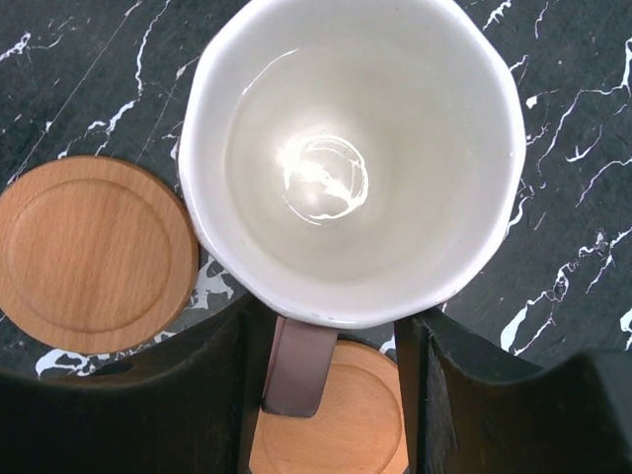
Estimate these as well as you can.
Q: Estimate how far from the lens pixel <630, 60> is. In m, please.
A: It's 0.216 m away.
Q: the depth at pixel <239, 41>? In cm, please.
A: Somewhere near 9.5 cm.
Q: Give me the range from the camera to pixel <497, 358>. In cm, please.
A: That's 7.9 cm.
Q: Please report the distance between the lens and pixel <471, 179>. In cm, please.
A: Estimated at 10.2 cm.
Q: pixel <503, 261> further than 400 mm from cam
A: Nope
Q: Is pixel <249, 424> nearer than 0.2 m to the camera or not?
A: Yep
